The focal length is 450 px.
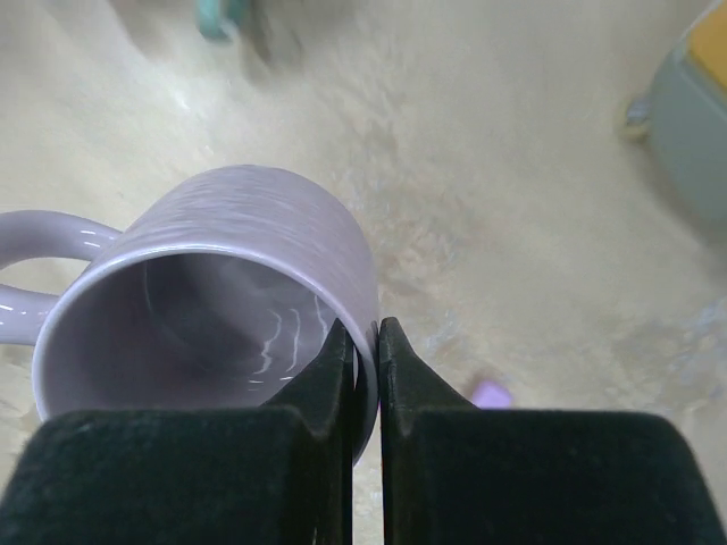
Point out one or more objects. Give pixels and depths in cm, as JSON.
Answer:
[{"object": "lavender cup", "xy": [251, 239], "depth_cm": 10.9}]

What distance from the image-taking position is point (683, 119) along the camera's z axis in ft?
0.696

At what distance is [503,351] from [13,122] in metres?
0.337

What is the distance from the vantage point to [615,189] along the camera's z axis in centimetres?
28.2

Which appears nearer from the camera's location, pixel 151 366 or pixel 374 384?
pixel 374 384

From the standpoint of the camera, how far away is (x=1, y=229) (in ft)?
0.453

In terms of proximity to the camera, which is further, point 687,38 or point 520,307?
point 520,307

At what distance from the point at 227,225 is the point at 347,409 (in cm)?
6.0

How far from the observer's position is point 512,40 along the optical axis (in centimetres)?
27.2

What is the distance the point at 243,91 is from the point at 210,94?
0.020m

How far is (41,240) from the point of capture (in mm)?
143

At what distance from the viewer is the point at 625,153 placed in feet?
0.920

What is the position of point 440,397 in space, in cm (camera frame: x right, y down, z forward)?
(1.3, 2.2, 8.3)

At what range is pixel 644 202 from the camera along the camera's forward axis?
0.931ft

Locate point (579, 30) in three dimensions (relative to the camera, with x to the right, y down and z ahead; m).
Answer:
(0.129, -0.154, 0.272)

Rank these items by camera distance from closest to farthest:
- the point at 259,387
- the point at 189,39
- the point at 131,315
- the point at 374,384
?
the point at 374,384 < the point at 131,315 < the point at 259,387 < the point at 189,39

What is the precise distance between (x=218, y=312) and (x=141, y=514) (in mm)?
153

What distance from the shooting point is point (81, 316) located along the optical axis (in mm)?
119
